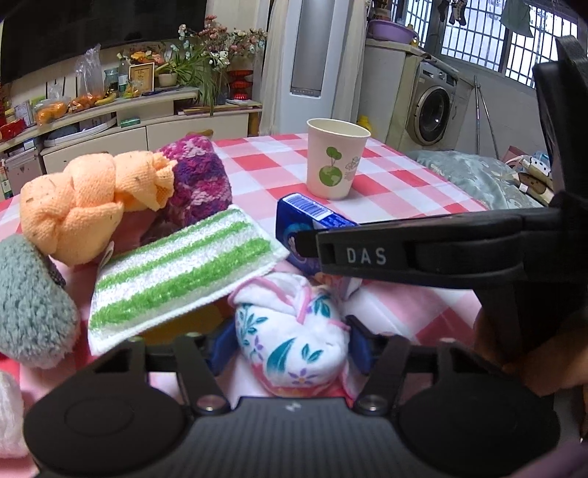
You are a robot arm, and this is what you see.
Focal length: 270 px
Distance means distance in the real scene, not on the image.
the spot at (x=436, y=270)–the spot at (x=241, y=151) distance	37.7cm
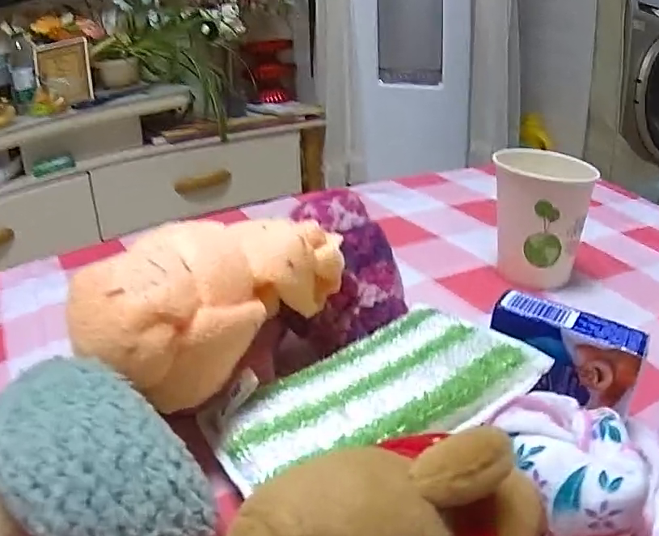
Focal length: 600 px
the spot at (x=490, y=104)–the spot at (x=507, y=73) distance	9.6cm
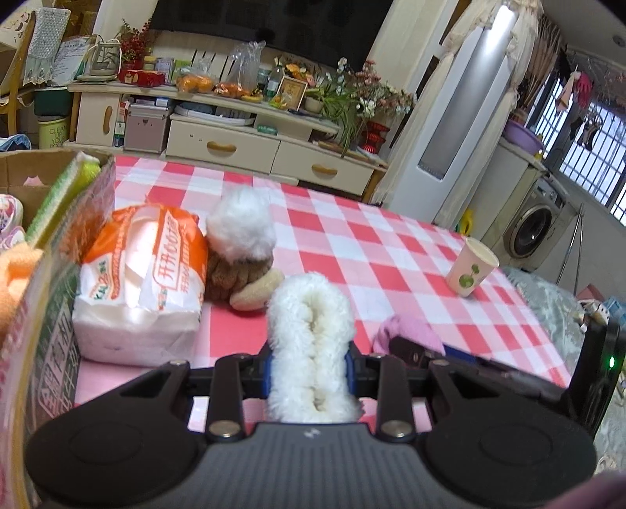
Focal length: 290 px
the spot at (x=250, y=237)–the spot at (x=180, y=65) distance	137.8cm
